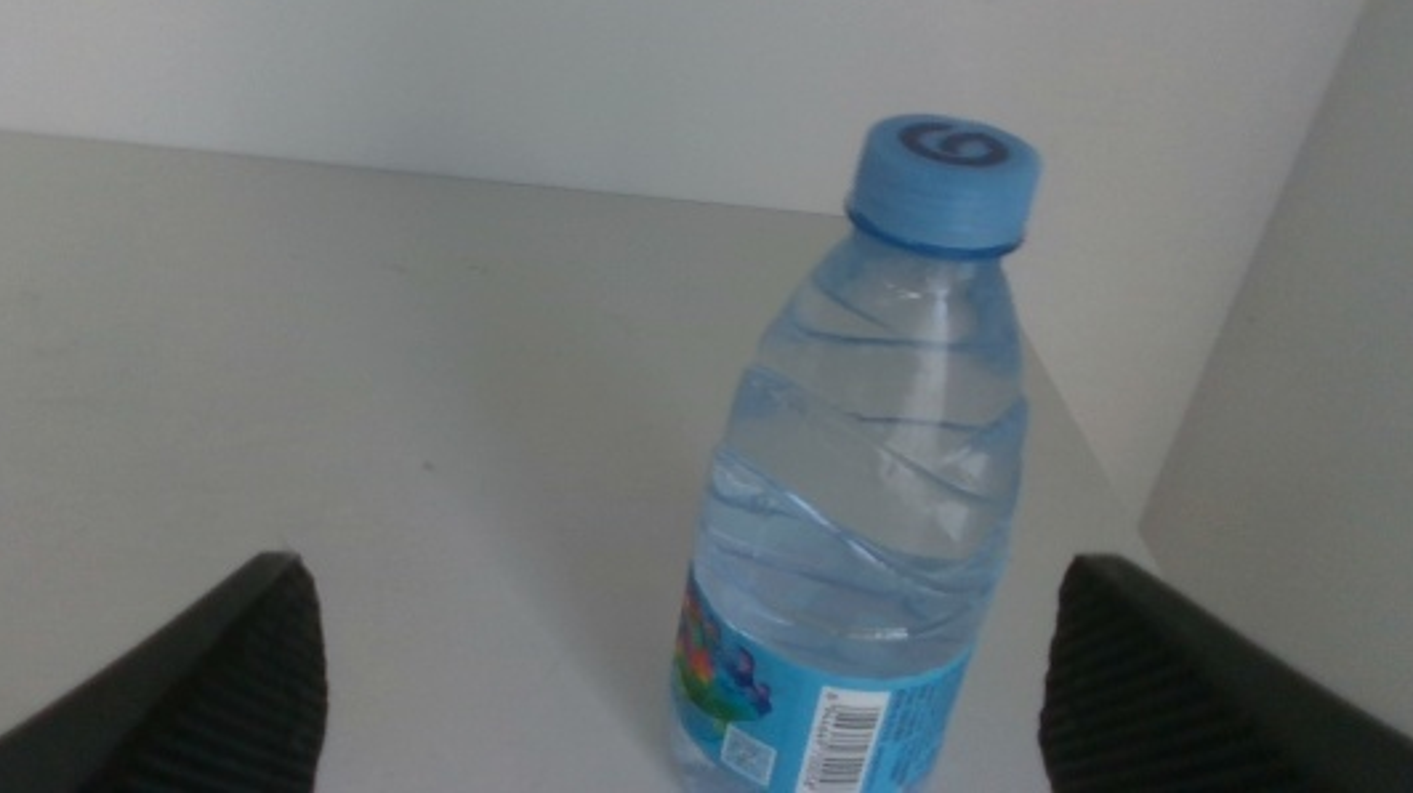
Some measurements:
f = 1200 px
how wide the blue cap at pixel (x=943, y=184) is (centimeters)? Leave out the unit. 3
What's the camera's distance to the bottle at pixel (x=860, y=490) (centimeters)? Leave out the unit. 24
The bottle at pixel (x=860, y=490) from the blue cap at pixel (x=943, y=184), distance (centimeters)? Leave out the unit. 7
